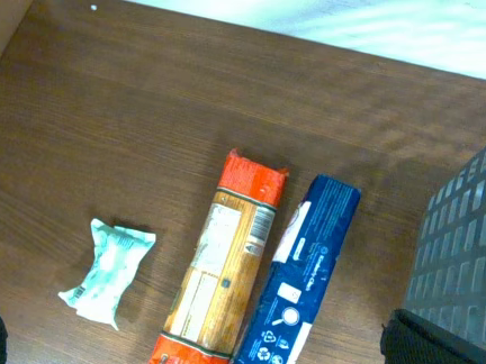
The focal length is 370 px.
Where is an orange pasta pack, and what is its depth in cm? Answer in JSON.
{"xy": [199, 335], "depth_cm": 40.8}
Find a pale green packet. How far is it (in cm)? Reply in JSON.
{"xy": [124, 245], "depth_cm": 44.8}
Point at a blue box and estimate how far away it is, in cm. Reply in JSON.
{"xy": [314, 235], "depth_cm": 39.2}
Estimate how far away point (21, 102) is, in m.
0.556
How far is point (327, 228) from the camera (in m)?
0.393
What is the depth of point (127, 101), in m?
0.540
